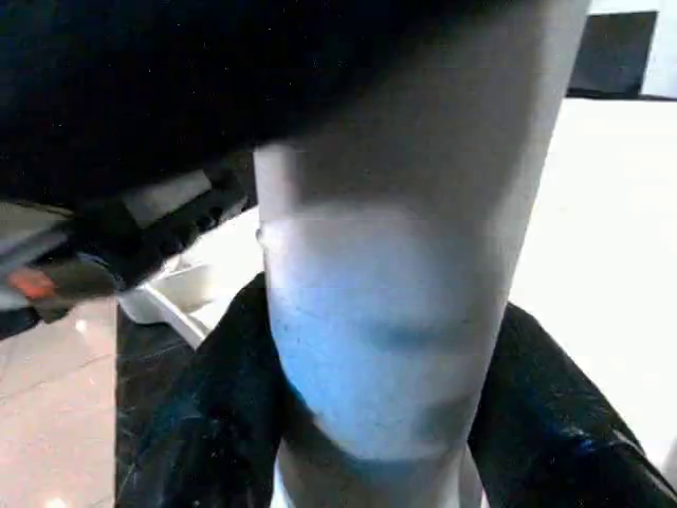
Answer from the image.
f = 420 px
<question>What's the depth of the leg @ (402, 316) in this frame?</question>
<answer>61 mm</answer>
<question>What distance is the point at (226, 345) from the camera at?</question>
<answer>75 mm</answer>
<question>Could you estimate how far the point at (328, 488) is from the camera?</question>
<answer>79 mm</answer>
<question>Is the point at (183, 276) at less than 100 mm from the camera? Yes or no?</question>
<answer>no</answer>
